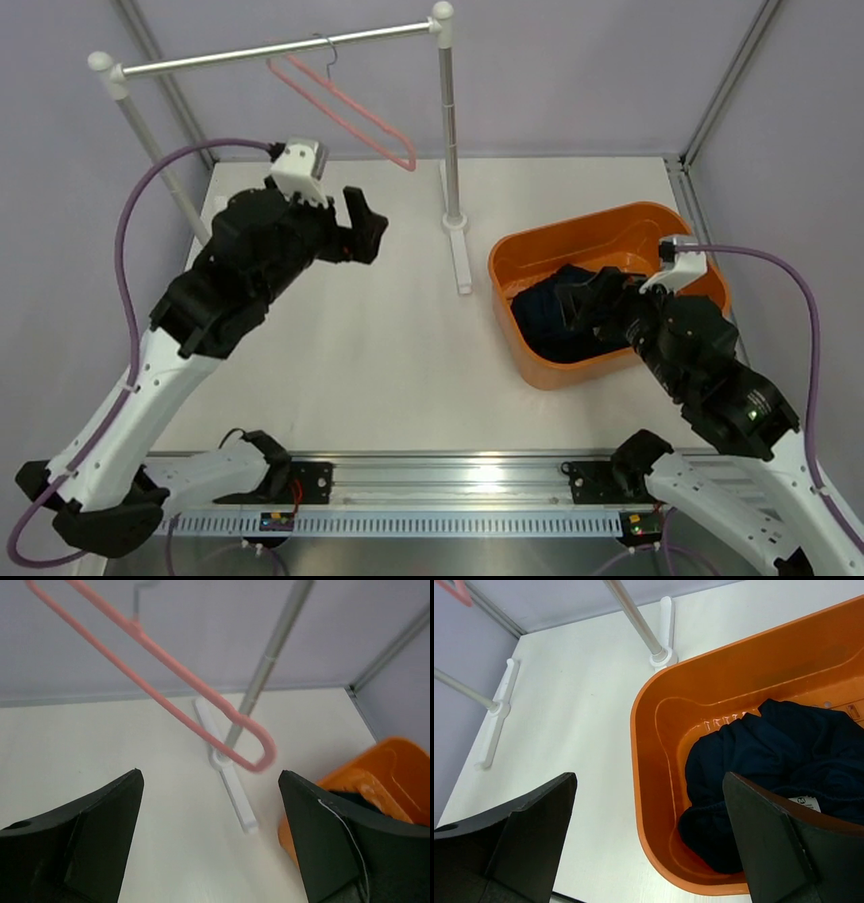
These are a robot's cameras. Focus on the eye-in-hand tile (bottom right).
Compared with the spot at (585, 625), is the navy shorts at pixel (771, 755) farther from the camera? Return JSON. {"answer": false}
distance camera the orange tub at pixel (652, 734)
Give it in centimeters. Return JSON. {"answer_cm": 38.0}
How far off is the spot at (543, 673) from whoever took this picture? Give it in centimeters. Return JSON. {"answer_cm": 76.5}
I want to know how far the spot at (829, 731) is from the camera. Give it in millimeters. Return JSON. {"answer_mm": 347}
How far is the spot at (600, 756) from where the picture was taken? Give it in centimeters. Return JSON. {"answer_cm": 55.9}
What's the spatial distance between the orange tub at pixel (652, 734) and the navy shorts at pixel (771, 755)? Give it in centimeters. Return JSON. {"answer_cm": 15.9}
